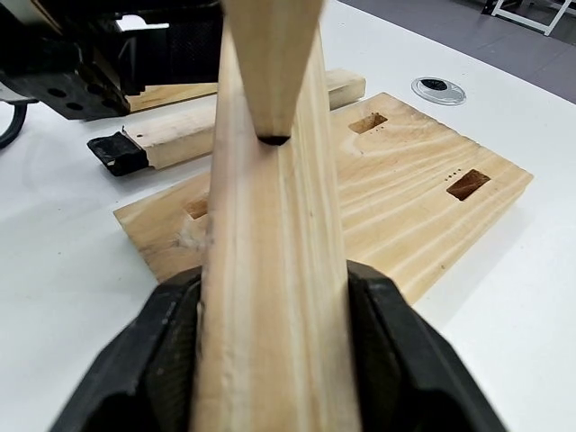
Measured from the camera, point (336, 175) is ten centimetres away.
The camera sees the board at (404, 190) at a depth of sixteen centimetres.
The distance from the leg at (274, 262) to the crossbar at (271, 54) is five centimetres.
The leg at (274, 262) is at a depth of eight centimetres.
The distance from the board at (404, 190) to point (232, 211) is twelve centimetres.
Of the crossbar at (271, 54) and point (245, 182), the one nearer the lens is the crossbar at (271, 54).
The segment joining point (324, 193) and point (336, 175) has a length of one centimetre.
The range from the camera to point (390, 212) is fifteen centimetres.
